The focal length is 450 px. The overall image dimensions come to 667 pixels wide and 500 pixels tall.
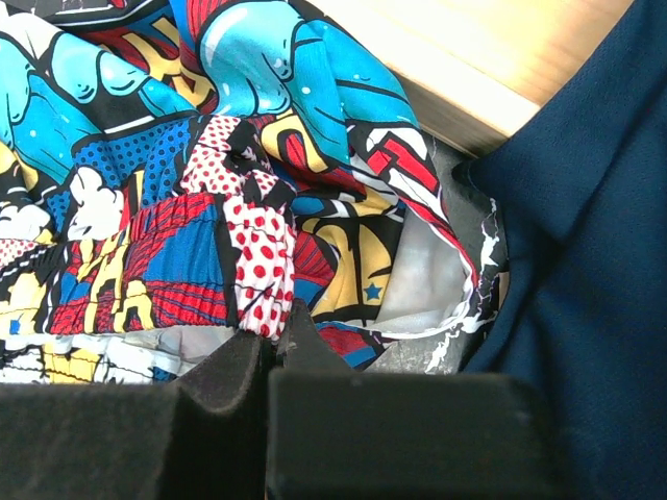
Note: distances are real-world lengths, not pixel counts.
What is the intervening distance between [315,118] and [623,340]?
15.0cm

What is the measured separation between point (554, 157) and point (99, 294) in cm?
17.5

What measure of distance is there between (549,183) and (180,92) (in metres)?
0.158

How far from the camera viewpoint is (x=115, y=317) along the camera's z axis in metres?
0.133

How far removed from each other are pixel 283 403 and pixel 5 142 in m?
0.202

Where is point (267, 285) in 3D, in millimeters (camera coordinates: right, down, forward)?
(-19, 10, 125)

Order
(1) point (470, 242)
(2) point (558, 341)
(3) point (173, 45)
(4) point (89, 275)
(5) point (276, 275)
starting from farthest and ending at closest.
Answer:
(1) point (470, 242) > (2) point (558, 341) > (3) point (173, 45) > (4) point (89, 275) > (5) point (276, 275)

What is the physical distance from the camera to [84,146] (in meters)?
0.169

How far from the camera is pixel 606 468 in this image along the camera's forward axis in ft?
0.607

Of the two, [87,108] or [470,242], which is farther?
[470,242]

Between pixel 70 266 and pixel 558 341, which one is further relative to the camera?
pixel 558 341

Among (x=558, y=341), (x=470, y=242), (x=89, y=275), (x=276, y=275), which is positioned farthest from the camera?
(x=470, y=242)

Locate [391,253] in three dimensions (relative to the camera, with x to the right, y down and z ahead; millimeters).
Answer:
(24, 2, 192)

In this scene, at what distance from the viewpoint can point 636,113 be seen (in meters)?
0.180

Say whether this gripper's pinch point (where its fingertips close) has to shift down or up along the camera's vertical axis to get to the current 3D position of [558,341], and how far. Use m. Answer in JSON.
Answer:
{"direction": "down", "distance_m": 0.022}

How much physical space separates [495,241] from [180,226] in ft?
0.542

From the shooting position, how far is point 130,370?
0.684ft

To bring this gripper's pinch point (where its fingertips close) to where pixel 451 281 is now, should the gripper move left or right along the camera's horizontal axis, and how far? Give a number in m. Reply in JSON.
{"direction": "right", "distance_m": 0.065}

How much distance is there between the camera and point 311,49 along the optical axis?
0.155m

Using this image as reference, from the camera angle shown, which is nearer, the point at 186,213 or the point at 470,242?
the point at 186,213

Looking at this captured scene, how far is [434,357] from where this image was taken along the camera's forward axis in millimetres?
242

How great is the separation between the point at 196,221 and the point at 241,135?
0.034m

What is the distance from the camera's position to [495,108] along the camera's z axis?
0.179 metres

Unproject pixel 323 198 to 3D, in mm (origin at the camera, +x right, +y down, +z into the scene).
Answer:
(-4, -21, 183)

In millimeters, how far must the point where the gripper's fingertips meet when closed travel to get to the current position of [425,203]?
64

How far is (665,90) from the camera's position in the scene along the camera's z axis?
0.572ft

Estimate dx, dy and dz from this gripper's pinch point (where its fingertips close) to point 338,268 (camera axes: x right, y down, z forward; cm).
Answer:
(1.9, -1.2, 3.8)
